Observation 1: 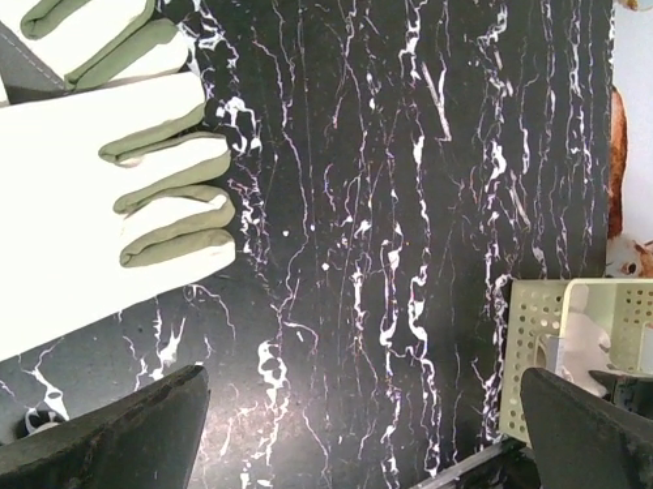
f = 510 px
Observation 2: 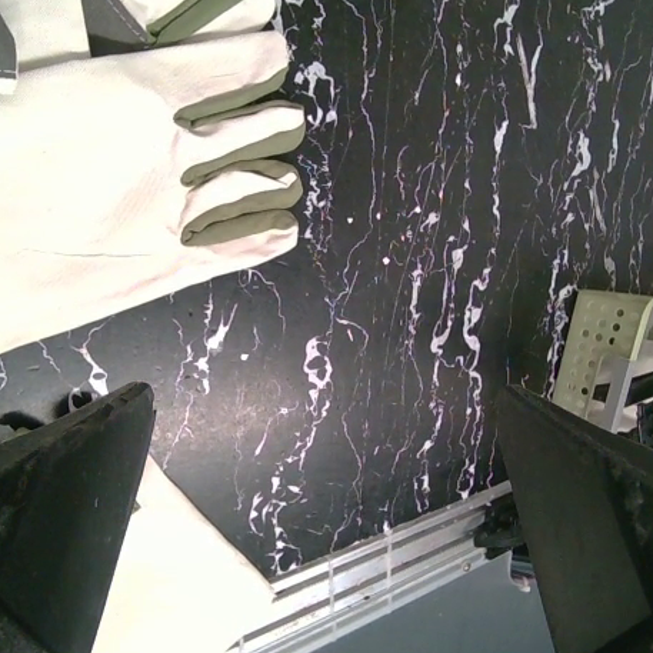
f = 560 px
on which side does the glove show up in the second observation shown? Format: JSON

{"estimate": "left"}

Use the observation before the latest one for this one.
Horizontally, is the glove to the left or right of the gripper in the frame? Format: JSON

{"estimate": "left"}

